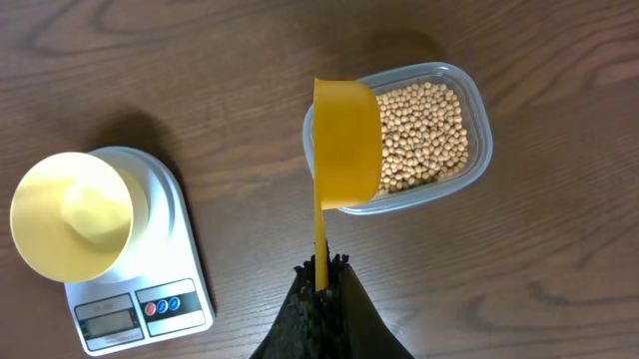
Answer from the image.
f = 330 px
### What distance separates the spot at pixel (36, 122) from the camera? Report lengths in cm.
38.8 cm.

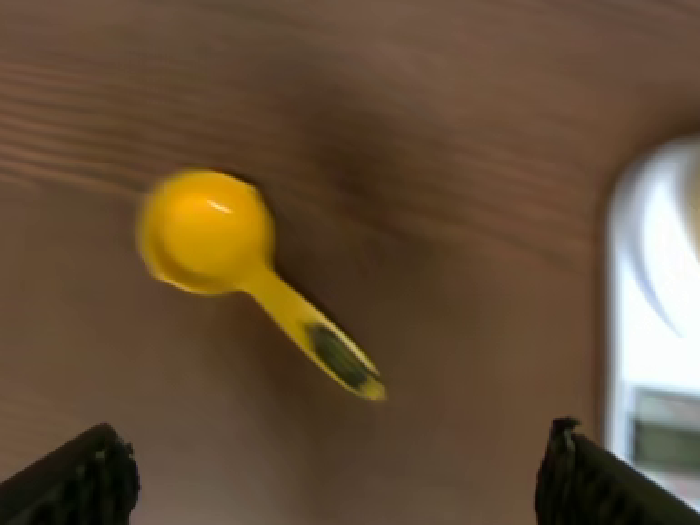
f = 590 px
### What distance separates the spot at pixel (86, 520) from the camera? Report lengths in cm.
8.5 cm.

